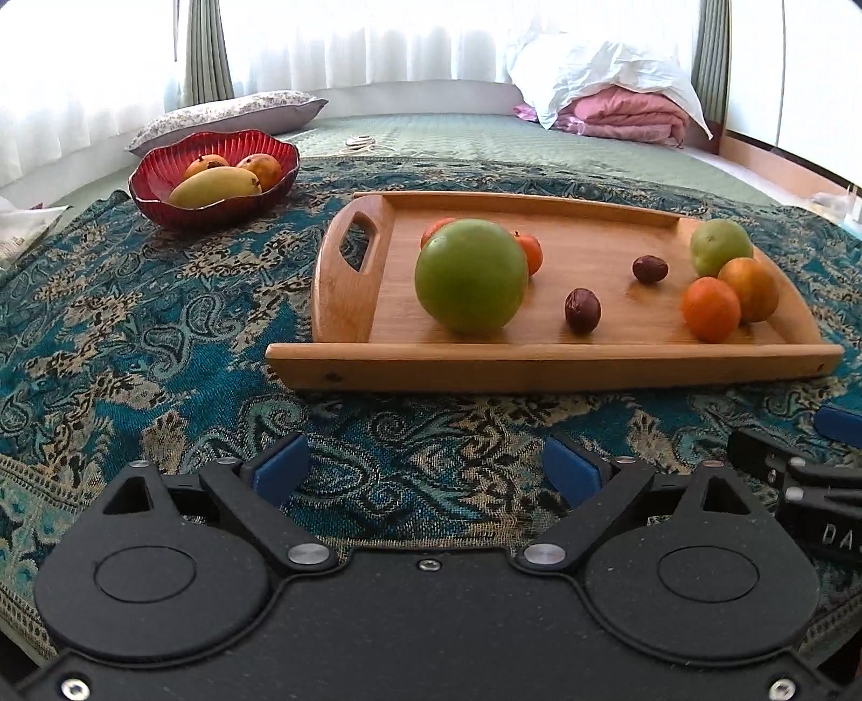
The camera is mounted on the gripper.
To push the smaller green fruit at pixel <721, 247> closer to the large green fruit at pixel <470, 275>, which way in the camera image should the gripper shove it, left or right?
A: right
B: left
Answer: B
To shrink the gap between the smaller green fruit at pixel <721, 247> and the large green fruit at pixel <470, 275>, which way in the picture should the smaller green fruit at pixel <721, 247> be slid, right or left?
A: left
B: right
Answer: A
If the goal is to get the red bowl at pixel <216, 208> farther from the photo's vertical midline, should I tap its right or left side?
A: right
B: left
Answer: A
